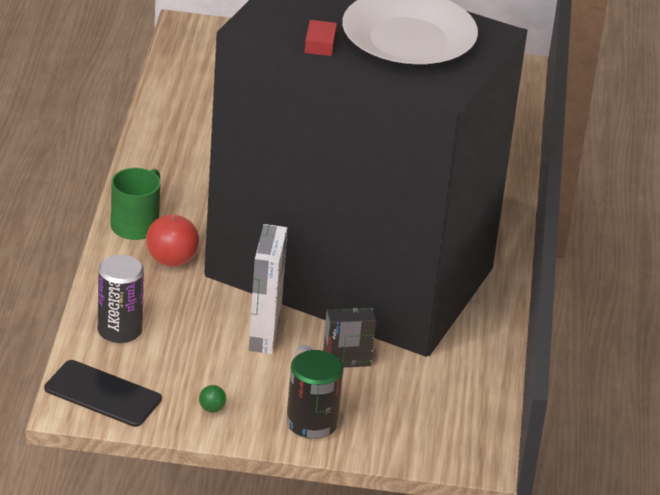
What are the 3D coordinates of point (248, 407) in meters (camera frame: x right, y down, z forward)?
(-0.117, 0.230, 3.422)

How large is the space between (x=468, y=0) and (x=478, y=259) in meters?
0.704

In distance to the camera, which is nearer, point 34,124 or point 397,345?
point 397,345

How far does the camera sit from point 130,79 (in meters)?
5.532

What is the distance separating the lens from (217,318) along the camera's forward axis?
11.734 feet

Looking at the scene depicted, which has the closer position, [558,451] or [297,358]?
[297,358]

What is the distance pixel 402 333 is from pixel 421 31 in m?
0.453

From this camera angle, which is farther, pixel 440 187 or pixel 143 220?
pixel 143 220

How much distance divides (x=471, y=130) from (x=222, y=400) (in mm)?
520

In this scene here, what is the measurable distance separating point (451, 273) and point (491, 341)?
0.143m

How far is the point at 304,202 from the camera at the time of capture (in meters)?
3.483

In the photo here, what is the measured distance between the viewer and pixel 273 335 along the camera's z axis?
3.497 meters

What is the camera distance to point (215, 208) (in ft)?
11.700

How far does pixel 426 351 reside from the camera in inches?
139.12

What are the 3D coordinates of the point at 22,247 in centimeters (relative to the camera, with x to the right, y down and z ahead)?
(-64.5, -0.1, 500.8)

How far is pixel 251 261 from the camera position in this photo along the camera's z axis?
11.789 feet

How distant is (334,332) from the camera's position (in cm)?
346.0
